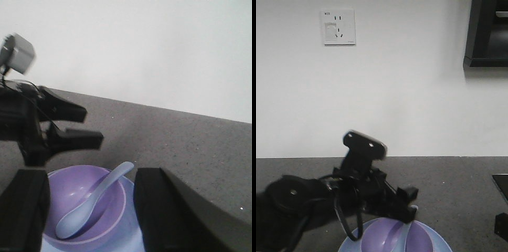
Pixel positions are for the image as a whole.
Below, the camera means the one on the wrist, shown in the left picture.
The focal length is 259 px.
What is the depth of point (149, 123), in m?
0.616
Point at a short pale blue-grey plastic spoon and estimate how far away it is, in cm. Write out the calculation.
Location: (91, 201)
Edge pixels: (58, 236), (131, 163)
Size in pixels = sqrt((131 - 58)**2 + (236 - 163)**2) = 103 px
True size ~ 14.9 cm
Distance = focal length * true size / size in pixels = 259 * 14.9 / 103 = 37.5 cm
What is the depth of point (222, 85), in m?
0.572
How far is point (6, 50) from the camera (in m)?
0.271
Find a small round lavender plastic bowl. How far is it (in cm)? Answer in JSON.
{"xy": [77, 189], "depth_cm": 42.7}
